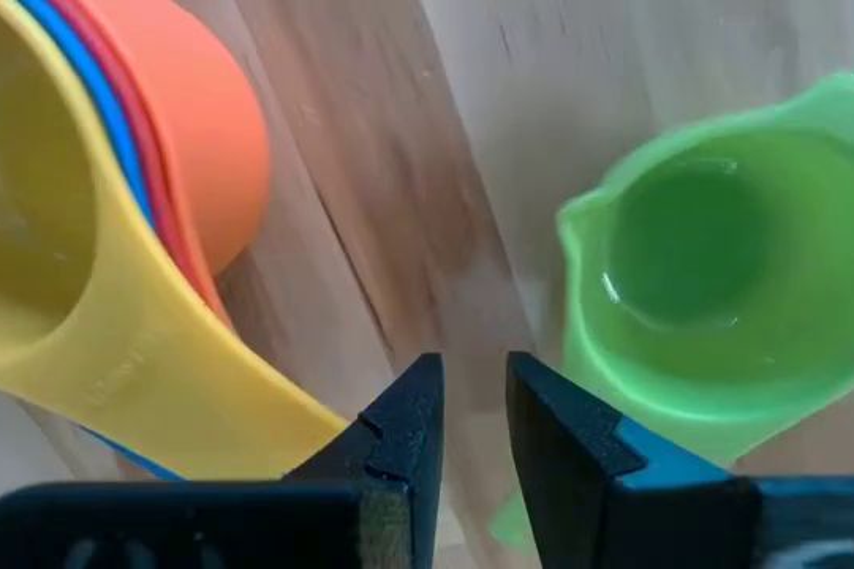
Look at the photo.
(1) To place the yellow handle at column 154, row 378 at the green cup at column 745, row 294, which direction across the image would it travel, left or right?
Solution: Right.
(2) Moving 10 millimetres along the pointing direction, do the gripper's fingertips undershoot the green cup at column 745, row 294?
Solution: Yes.
